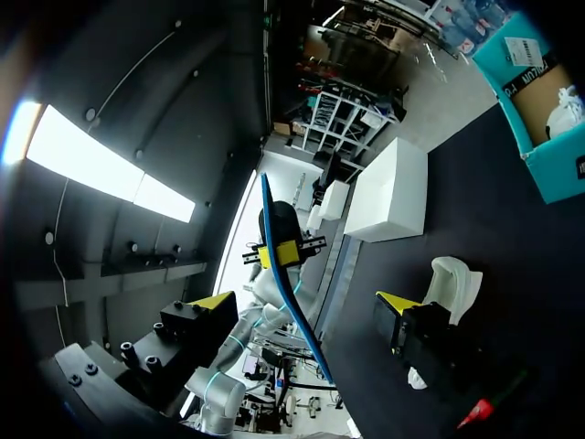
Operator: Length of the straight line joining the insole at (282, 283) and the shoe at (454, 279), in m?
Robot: 0.301 metres
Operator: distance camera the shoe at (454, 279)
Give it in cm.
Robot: 25.9 centimetres
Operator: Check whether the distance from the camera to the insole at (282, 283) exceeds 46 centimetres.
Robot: no
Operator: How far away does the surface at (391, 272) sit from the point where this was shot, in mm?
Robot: 615 millimetres
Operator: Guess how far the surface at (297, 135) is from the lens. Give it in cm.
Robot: 494.1 centimetres
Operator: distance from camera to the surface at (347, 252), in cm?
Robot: 114.0 centimetres
